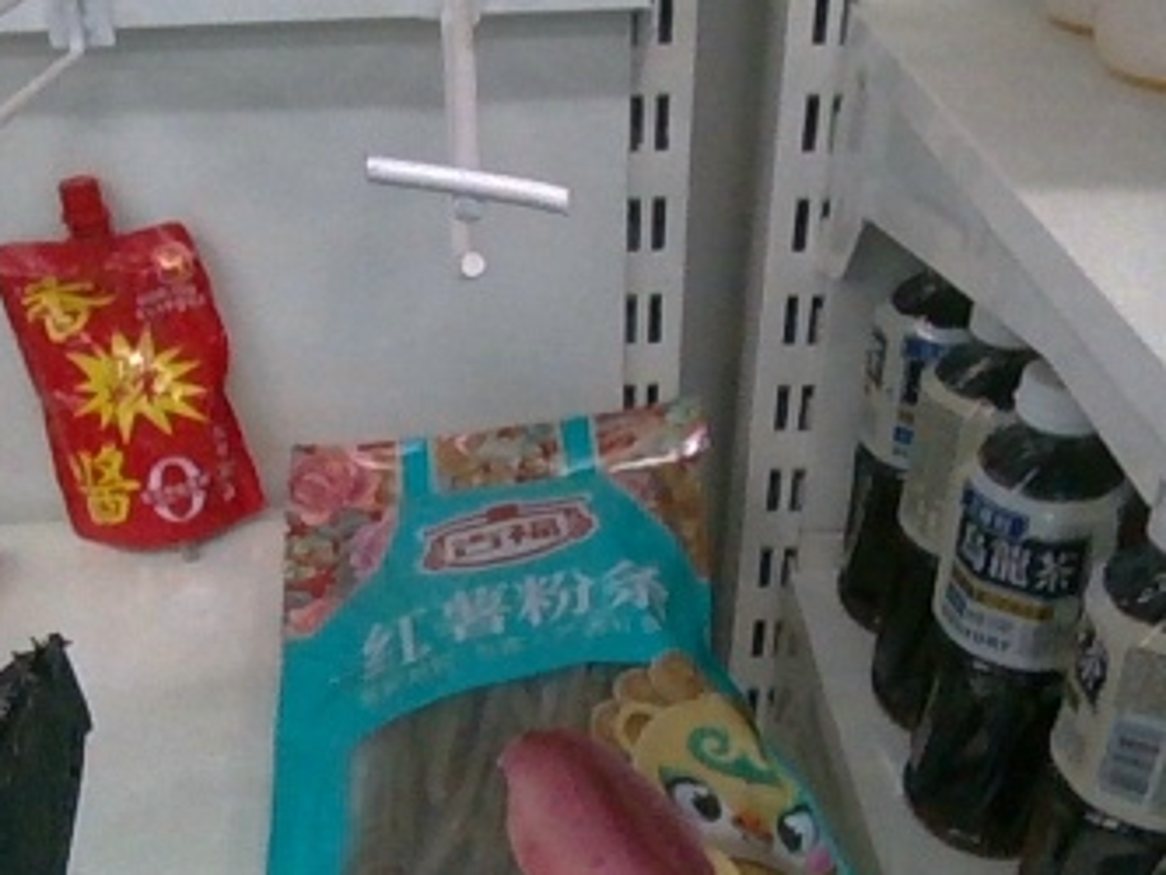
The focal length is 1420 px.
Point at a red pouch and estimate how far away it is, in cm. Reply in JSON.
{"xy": [124, 341], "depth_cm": 63.2}
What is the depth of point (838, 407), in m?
0.703
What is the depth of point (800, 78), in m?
0.617
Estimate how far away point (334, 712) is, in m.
0.538
